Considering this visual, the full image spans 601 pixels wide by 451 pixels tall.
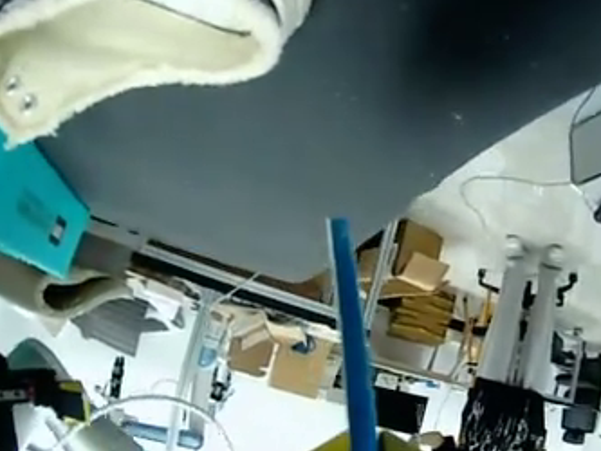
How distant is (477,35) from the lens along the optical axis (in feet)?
0.495

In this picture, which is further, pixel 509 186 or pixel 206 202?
pixel 509 186

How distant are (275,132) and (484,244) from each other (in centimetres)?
192.8

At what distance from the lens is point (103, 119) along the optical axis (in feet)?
1.118

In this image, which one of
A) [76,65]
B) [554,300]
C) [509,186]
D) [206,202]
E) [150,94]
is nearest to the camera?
[76,65]

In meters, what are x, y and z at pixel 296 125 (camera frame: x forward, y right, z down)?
(0.272, -0.004, -0.073)

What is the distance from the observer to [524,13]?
0.128 m

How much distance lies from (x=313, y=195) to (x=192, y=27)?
22.3 centimetres

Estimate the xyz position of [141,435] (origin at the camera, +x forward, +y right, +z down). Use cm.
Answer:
(144.1, -77.4, 91.4)

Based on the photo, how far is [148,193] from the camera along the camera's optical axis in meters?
0.514

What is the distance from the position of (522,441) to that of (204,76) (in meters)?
1.852

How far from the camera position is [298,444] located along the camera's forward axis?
9.494 ft

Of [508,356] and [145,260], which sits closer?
[145,260]

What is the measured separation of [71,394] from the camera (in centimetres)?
20.4

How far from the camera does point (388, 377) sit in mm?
2991

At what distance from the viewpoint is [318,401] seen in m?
3.032

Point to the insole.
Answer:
[351,350]

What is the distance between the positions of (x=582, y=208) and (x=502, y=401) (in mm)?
960
